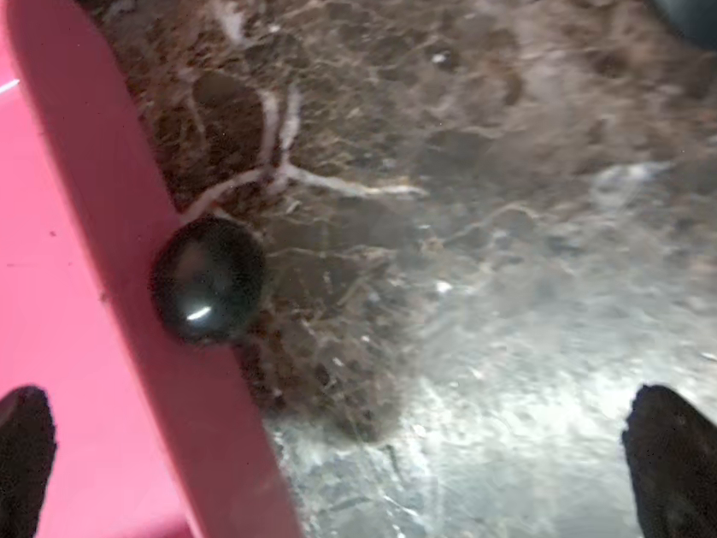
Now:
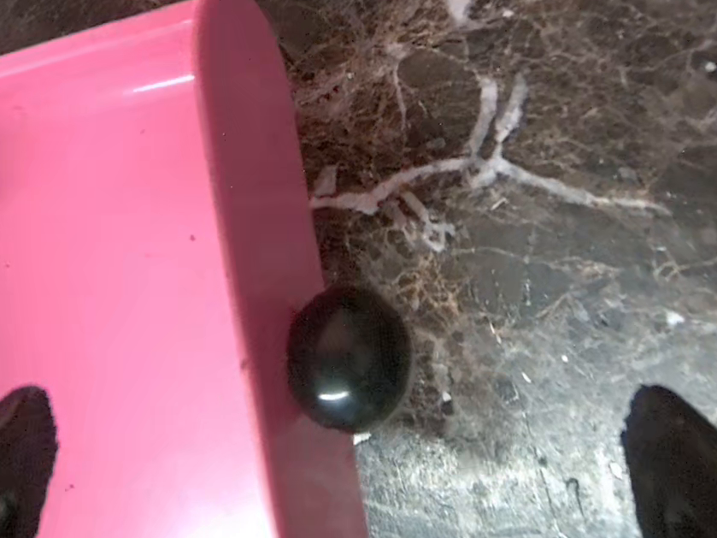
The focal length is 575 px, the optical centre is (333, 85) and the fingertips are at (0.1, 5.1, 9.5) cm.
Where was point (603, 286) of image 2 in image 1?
[386, 268]
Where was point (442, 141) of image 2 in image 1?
[238, 155]
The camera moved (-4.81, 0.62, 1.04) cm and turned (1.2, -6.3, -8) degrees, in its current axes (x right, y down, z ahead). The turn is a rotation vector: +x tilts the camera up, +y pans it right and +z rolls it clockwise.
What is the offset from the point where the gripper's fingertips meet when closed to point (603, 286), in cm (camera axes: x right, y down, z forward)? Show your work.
Match in image 1: (386, 268)
Lens distortion: small
With the camera's turn undone = (386, 268) rotated by (-1.2, 6.3, 8) degrees = (423, 294)
Parallax in x = 423 − 603 = -180 px
Pixels from centre = 423 − 333 = 90 px
Depth = (focal length × move right − pixels from centre × move ahead) / parallax = (575 × (-4.81) − 90 × 1.04) / (-180) = (-2765.75 − 93.6) / (-180) = -2859.35 / (-180) = 15.9 cm
Right of the camera ≈ 7.5 cm
Down from the camera ≈ 5.2 cm
From the fingertips = (right, down, depth) − fingertips = (7.5, 5.2, 15.9) − (0.1, 5.1, 9.5) = (7.4, 0.1, 6.4) cm
Between the fingers? no
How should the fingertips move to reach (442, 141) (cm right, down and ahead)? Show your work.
Match in image 1: (238, 155)
Lens distortion: small
With the camera's turn undone = (238, 155) rotated by (-1.2, 6.3, 8) degrees = (292, 157)
Parallax in x = 292 − 442 = -150 px
Pixels from centre = 292 − 333 = -41 px
Depth = (focal length × move right − pixels from centre × move ahead) / parallax = (575 × (-4.81) − (-41) × 1.04) / (-150) = (-2765.75 − (-42.64)) / (-150) = -2723.11 / (-150) = 18.2 cm
Right of the camera ≈ 3.4 cm
Down from the camera ≈ 1.6 cm
From the fingertips = (right, down, depth) − fingertips = (3.4, 1.6, 18.2) − (0.1, 5.1, 9.5) = (3.3, -3.5, 8.7) cm
Between the fingers? no
